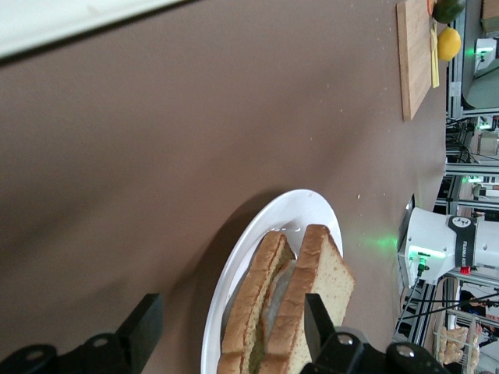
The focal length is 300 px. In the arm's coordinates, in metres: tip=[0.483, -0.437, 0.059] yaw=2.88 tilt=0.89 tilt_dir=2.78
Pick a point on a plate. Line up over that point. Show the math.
Plate: at (299, 208)
Where the gripper would land: (166, 274)
Offset right in the image ~ 0.138 m
Offset up in the image ~ 0.022 m
Image right, in the arm's axes = (cos(yaw), sin(yaw)) = (cos(2.88), sin(2.88)) = (-0.966, 0.259)
Image up, in the arm's axes = (-sin(yaw), cos(yaw)) = (-0.259, -0.966)
Move = offset right * image right + offset up * image up = 0.138 * (-0.966, 0.259) + 0.022 * (-0.259, -0.966) = (-0.139, 0.014) m
Target = tip + move = (0.483, -0.437) + (-0.139, 0.014) = (0.344, -0.423) m
Distance to move = sqrt((-0.139)**2 + 0.014**2) = 0.140 m
Lined up already (within 0.02 m)? 0.140 >= 0.02, so no
